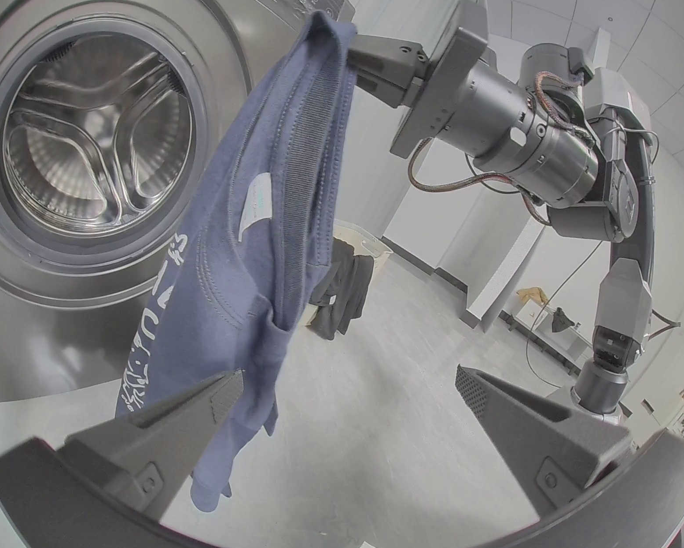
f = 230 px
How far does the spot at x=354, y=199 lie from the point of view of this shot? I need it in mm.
About 1747 mm from the camera.
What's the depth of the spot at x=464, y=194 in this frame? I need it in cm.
The depth is 207.1 cm.
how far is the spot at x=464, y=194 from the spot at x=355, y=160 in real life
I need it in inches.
Roughly 52.0 in in a straight line.
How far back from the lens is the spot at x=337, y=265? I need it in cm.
Around 65.8 cm.
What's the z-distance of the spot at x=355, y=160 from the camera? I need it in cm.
It's 144.0 cm away.
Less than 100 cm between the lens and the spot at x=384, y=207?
nope
